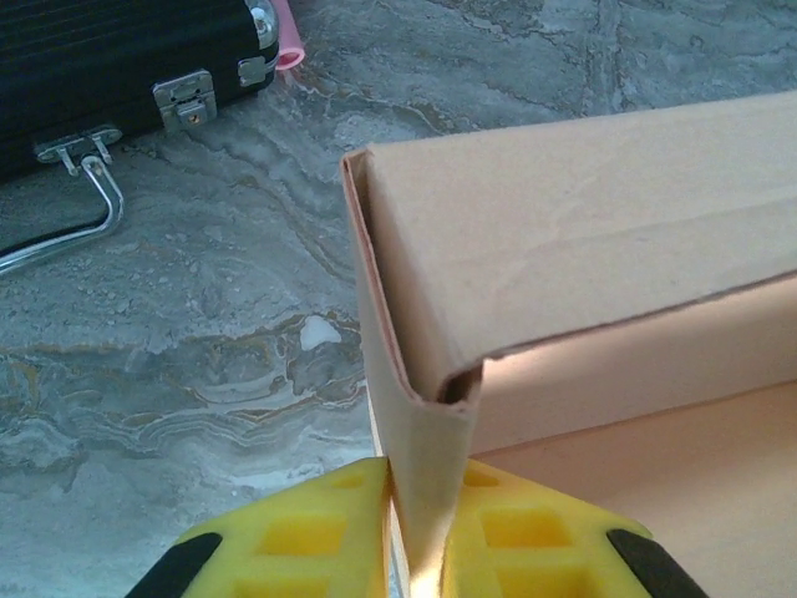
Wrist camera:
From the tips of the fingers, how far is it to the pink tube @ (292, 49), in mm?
252 mm.
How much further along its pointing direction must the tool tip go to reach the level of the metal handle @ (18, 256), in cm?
13.6 cm from the fingertips.
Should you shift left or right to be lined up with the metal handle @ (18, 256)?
Left.
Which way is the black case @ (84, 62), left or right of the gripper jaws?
I'm going with left.
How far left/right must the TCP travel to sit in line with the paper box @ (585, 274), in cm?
Close to 2.3 cm right.
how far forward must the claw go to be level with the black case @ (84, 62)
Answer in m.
Roughly 0.144 m ahead of the tips.
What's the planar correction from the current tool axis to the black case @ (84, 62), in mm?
Shift 130 mm left and 74 mm up.
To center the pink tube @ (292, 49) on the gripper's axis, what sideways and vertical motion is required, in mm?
Shift 66 mm left and 81 mm up.
